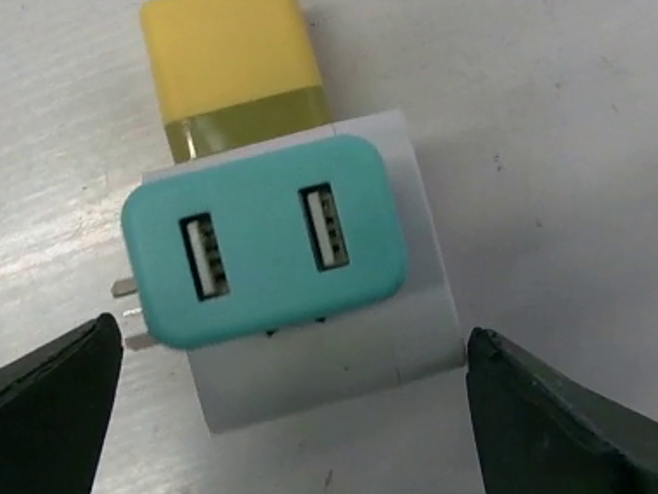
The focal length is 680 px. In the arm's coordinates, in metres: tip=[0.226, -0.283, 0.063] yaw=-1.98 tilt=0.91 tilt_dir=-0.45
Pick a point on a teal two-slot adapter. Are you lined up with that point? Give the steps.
Teal two-slot adapter: at (281, 238)
Where the gripper would land if lowered straight down: (292, 339)
Offset right in the image ≈ -0.002 m
Offset up in the image ≈ 0.020 m
Image right, in the arm's axes = (cos(yaw), sin(yaw)) = (cos(-1.98), sin(-1.98)) = (-0.398, -0.917)
Image up, in the arm's axes = (-sin(yaw), cos(yaw)) = (0.917, -0.398)
Move = offset right * image right + offset up * image up = -0.002 * (-0.398, -0.917) + 0.020 * (0.917, -0.398) = (0.019, -0.006) m
New position = tip + move = (0.226, -0.283) + (0.019, -0.006) = (0.245, -0.289) m
Distance to move = sqrt(0.019^2 + (-0.006)^2) = 0.01992 m
Lined up (within 0.02 m)? 0.01992 < 0.02, so yes
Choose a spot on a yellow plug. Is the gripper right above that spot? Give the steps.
Yellow plug: at (231, 56)
Where the gripper would land if lowered straight down: (292, 339)
Offset right in the image ≈ -0.016 m
Offset up in the image ≈ 0.068 m
Image right, in the arm's axes = (cos(yaw), sin(yaw)) = (cos(-1.98), sin(-1.98)) = (-0.398, -0.917)
Image up, in the arm's axes = (-sin(yaw), cos(yaw)) = (0.917, -0.398)
Move = offset right * image right + offset up * image up = -0.016 * (-0.398, -0.917) + 0.068 * (0.917, -0.398) = (0.069, -0.012) m
New position = tip + move = (0.226, -0.283) + (0.069, -0.012) = (0.295, -0.295) m
Distance to move = sqrt(0.069^2 + (-0.012)^2) = 0.070 m
Lined up (within 0.02 m)? 0.070 >= 0.02, so no
